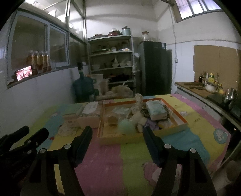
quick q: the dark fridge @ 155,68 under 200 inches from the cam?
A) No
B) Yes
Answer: B)
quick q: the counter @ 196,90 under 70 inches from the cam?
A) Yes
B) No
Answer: A)
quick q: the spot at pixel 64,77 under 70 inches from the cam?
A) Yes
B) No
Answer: A)
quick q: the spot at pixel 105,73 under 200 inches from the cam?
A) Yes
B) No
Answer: A)
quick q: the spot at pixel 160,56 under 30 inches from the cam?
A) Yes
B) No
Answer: B)
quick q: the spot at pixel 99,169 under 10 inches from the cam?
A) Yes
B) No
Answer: A)
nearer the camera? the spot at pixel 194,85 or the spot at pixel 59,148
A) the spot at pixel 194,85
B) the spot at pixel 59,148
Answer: B)
